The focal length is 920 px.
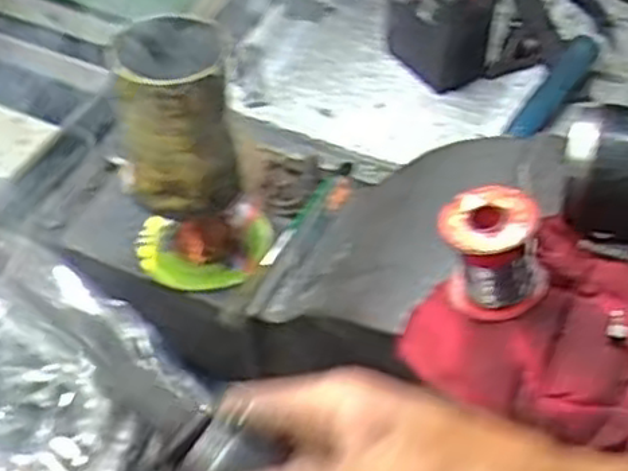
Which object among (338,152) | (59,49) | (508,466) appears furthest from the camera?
(59,49)

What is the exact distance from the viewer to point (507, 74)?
1055 millimetres

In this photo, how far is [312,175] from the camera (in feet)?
3.04

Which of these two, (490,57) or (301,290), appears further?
(490,57)

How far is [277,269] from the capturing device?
2.169 ft

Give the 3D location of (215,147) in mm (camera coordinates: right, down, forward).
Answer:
(-62, -56, 583)

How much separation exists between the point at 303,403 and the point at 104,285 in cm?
42.4

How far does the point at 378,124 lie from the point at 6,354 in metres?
0.46

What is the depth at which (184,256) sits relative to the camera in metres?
0.70

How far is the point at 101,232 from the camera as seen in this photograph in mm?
732

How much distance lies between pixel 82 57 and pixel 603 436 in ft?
3.78

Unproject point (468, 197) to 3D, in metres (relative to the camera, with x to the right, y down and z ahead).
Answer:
(0.085, -0.021, 0.501)

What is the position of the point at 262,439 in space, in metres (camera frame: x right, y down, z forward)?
(-0.018, 0.072, 0.326)

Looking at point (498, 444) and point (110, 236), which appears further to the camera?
point (110, 236)

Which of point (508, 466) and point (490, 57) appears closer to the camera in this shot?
point (508, 466)

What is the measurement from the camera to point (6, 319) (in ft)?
2.42

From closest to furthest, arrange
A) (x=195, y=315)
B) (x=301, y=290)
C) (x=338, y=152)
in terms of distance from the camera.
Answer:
(x=301, y=290), (x=195, y=315), (x=338, y=152)

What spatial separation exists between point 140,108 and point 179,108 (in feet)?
0.08

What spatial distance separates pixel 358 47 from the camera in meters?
1.11

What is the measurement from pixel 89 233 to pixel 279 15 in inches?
19.70

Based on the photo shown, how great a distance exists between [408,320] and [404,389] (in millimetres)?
194

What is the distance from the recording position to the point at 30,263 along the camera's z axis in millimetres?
712

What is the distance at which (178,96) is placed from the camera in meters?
0.55
